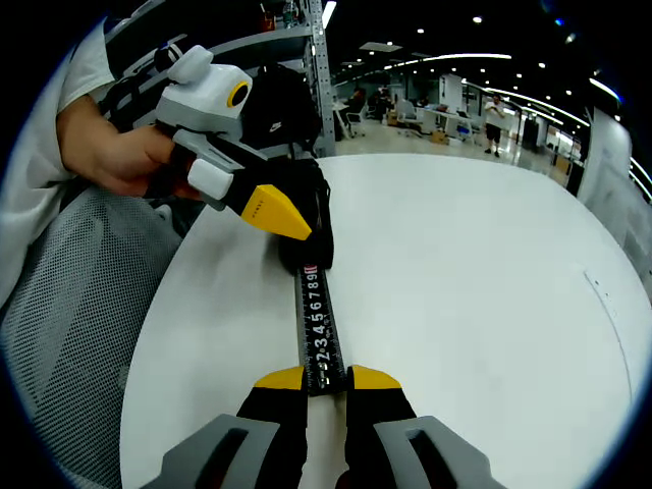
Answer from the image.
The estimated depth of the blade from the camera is 14.2cm.
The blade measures 2.5cm across.
